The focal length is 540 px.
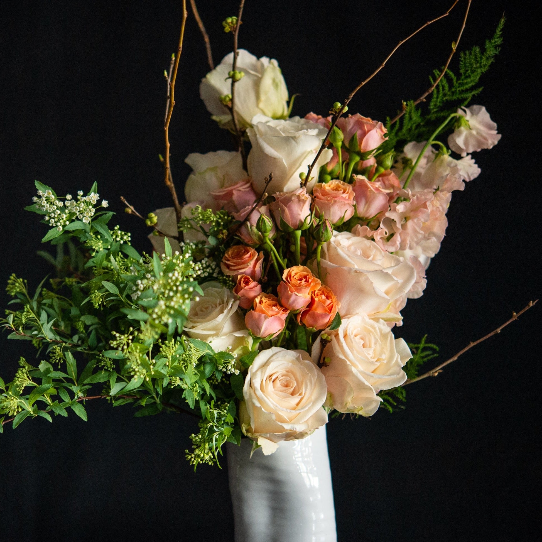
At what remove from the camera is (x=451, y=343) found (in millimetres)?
1226

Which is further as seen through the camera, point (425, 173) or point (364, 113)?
point (364, 113)

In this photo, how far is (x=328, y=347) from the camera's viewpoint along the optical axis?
693 millimetres

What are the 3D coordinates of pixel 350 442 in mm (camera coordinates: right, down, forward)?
(190, 412, 1289)

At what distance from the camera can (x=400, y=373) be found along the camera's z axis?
0.66 m

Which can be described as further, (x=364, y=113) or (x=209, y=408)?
(x=364, y=113)

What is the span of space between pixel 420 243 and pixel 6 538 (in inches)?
45.6

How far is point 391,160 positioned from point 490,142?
0.48 ft

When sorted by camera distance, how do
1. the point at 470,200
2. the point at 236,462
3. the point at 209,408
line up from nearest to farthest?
the point at 209,408 → the point at 236,462 → the point at 470,200

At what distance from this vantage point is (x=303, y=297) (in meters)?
0.63

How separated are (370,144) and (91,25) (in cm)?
89

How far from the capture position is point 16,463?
4.19 feet

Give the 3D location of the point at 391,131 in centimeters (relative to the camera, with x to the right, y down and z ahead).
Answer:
(19, -22, 83)

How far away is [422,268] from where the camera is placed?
76 cm

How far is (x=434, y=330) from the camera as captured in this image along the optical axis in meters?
1.24

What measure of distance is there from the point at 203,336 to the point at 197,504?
0.82 metres

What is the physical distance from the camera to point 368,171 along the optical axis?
2.55 feet

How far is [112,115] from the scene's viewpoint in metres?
1.33

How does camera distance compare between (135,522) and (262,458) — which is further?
(135,522)

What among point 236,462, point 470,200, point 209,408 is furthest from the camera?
point 470,200

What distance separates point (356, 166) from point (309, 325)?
0.85 feet

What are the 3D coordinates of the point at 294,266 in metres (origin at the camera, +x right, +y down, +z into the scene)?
(0.03, -0.01, 0.65)

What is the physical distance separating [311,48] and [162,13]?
37 cm
